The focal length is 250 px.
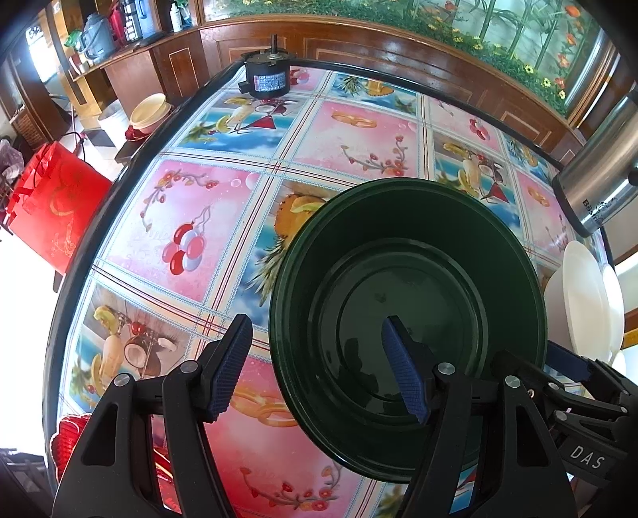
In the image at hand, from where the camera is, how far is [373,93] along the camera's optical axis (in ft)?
0.904

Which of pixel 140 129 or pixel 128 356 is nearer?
pixel 128 356

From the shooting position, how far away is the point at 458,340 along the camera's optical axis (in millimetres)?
156

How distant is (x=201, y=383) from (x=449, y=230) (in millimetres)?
170

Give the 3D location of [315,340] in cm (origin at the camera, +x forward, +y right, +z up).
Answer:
(14.8, -0.1, -5.0)

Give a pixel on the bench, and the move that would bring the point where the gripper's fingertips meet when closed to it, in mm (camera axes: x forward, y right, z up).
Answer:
(223, 207), offset (61, -77, 79)

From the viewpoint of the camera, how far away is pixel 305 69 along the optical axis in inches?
11.51

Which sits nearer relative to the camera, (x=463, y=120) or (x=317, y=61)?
(x=463, y=120)

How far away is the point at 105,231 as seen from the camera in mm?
178

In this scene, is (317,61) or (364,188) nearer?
(364,188)

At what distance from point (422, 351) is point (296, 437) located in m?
0.106

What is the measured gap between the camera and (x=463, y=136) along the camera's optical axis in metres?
0.256

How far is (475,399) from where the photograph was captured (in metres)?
0.061

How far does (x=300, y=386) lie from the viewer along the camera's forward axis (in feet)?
0.300

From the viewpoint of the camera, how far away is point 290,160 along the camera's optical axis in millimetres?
215

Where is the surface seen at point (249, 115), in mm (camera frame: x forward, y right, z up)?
(245, -79, 170)

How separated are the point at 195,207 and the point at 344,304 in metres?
0.147

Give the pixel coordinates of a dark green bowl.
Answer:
[407, 318]

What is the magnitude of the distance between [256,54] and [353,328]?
0.329m
